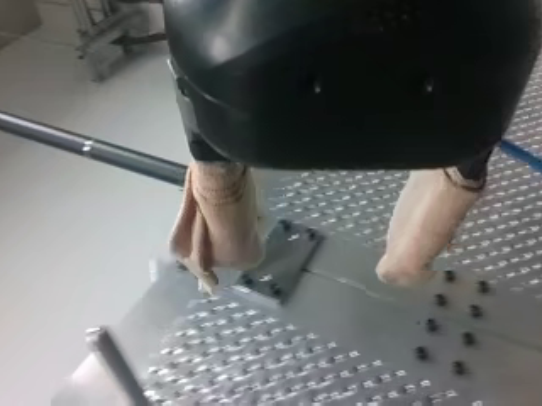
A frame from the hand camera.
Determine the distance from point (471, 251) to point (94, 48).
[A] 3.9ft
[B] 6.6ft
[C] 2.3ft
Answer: B
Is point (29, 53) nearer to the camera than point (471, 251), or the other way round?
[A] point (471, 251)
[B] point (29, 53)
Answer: A
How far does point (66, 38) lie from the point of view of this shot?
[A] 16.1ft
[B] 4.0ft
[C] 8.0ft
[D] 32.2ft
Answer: C
